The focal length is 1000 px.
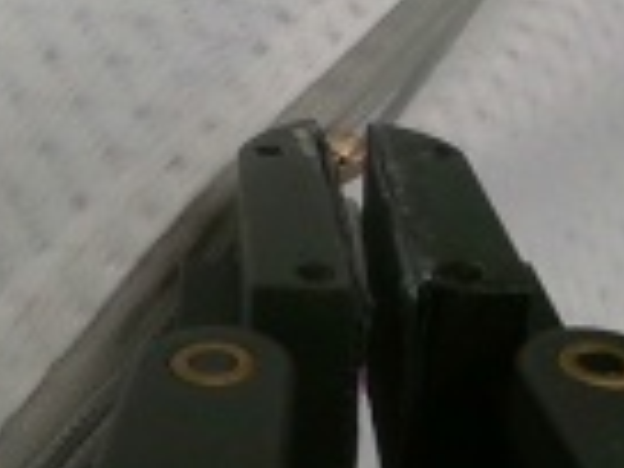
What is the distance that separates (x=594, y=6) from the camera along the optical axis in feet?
0.628

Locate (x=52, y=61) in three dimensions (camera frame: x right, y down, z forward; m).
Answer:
(-0.028, -0.019, 0.106)

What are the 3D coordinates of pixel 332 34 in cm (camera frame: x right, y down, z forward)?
(0.3, -2.8, 13.7)

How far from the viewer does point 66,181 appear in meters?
0.104

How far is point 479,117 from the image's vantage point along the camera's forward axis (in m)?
0.165

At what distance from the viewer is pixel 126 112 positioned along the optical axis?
0.110 meters

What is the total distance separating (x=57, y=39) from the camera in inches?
4.24

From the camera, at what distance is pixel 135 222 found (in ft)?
0.348

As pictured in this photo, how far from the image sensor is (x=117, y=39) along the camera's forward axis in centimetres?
11.3

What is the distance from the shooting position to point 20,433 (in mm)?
96

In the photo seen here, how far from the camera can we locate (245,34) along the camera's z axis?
125 millimetres

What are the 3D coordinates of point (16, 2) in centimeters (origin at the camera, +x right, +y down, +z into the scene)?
(-3.2, -2.5, 10.6)
